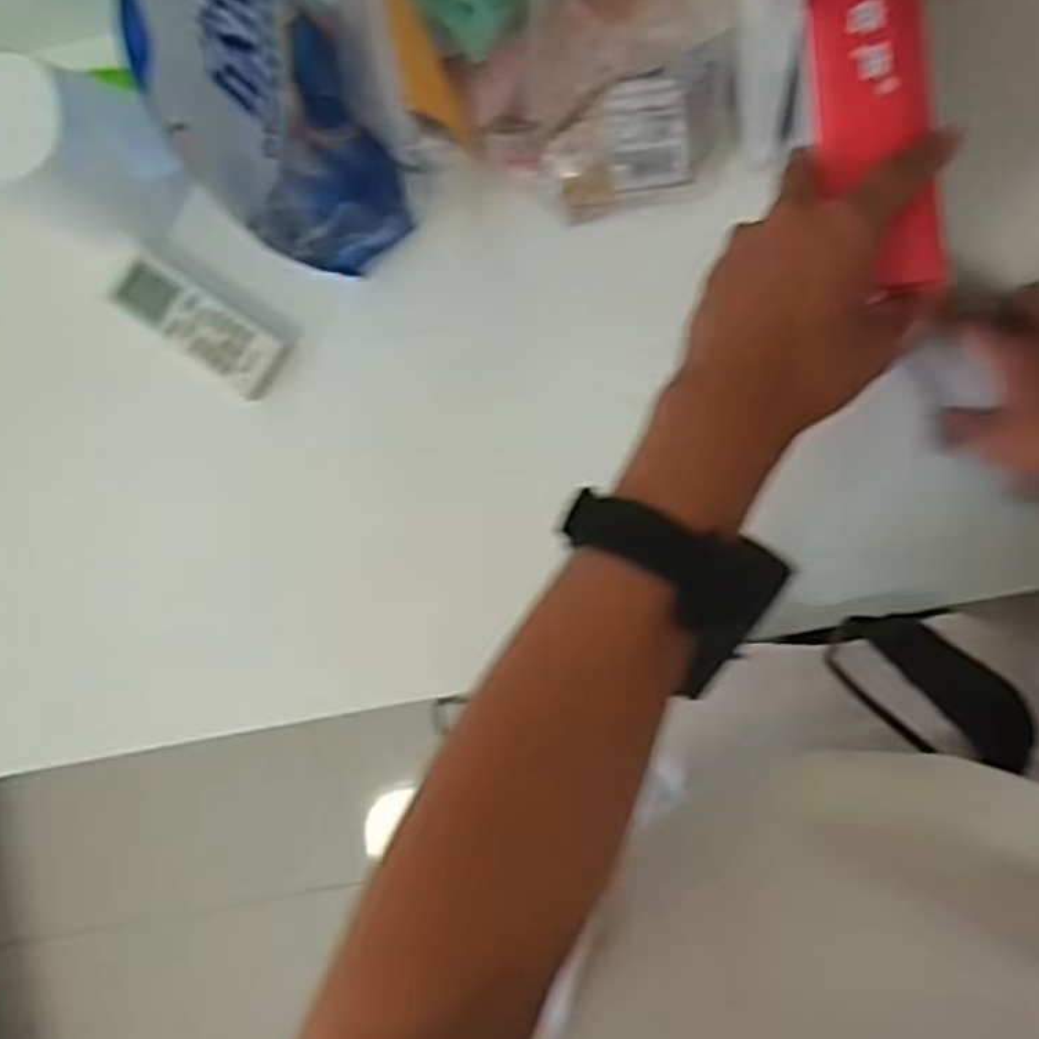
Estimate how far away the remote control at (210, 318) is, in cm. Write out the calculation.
Edge pixels: (123, 273), (275, 376)
Real size across the line of sight ≈ 12.1 cm
Size in the image = √((275 − 123)² + (376 − 273)²) = 184 px
Focal length ≈ 1010 px
Distance = focal length × real size ÷ size in the image = 1010 × 12.1 ÷ 184 = 66.4 cm
